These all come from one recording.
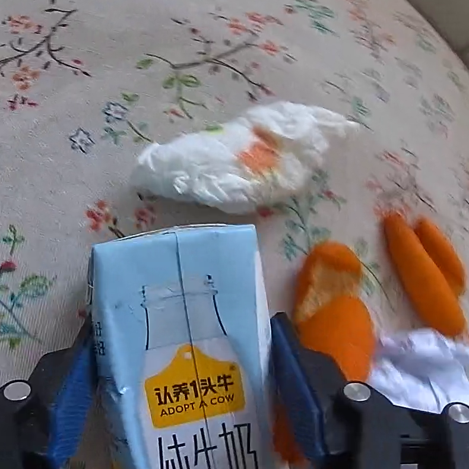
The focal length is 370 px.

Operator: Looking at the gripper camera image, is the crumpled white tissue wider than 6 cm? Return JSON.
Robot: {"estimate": false}
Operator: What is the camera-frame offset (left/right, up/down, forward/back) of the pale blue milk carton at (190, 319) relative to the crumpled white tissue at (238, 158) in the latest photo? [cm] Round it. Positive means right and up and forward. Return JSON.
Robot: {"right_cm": -2, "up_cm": -5, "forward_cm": -3}
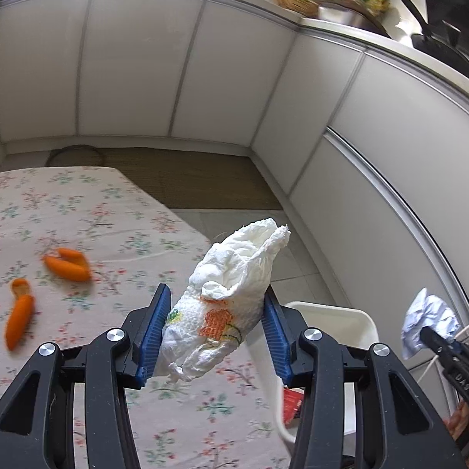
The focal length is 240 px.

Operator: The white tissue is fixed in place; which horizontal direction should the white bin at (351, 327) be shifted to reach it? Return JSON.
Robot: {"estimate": "left"}
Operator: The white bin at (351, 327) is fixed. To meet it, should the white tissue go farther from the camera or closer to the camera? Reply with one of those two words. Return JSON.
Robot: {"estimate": "farther"}
